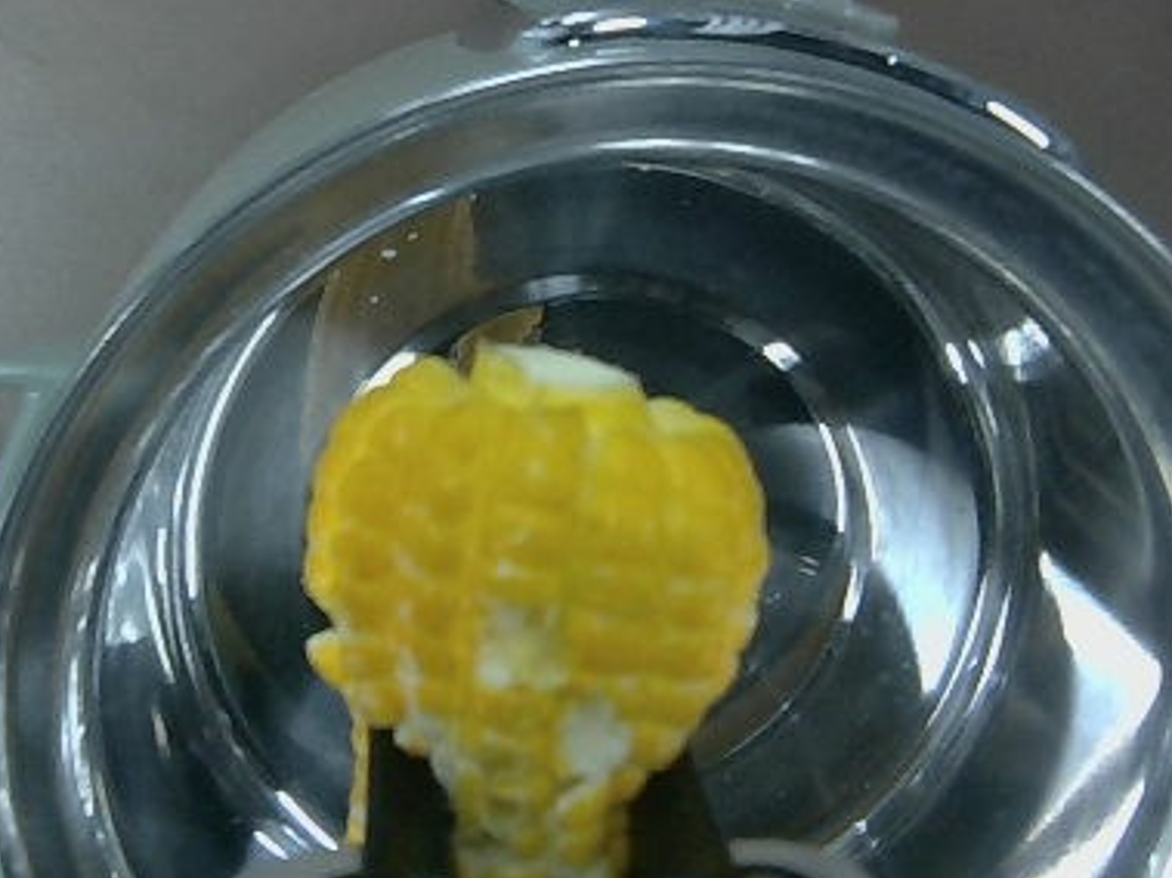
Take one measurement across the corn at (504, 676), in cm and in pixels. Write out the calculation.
Actual size ≈ 3.6 cm
Edges: (328, 618), (686, 738)
Size in the image = sqrt((686 - 328)^2 + (738 - 618)^2) = 378 px
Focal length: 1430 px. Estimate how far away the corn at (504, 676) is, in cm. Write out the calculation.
Distance from the camera = focal length * actual size / size in the image = 1430 * 3.6 / 378 = 13.6 cm
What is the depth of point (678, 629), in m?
0.135
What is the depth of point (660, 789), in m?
0.135
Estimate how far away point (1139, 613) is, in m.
0.278
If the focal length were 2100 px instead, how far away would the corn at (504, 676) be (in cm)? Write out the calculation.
Distance from the camera = focal length * actual size / size in the image = 2100 * 3.6 / 378 = 20.0 cm
